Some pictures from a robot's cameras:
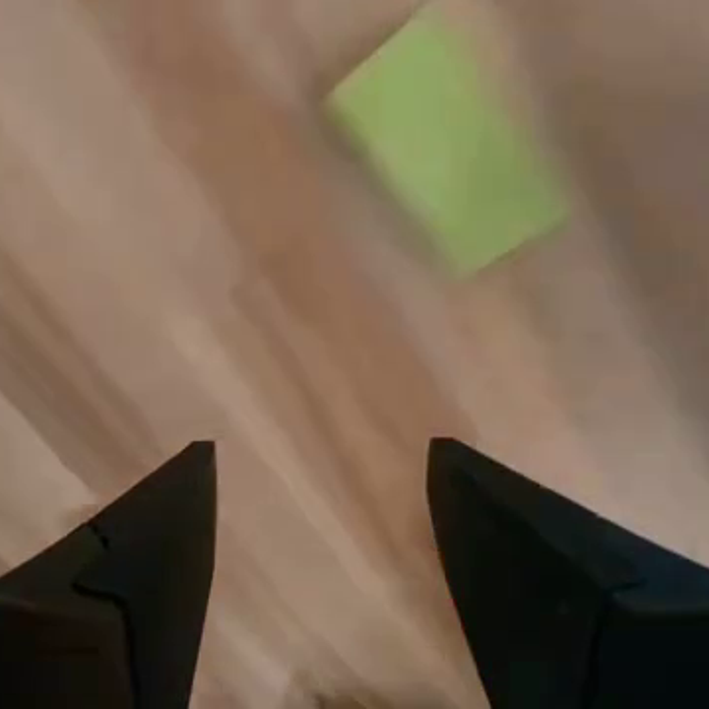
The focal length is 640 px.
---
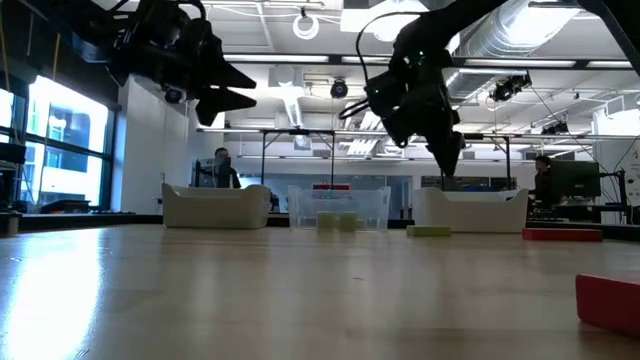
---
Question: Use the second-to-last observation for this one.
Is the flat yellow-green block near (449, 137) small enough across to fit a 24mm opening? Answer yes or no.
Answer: no

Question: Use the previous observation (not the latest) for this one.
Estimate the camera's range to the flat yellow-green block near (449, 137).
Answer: 159mm

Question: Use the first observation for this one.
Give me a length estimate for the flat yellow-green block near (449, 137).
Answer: 65mm

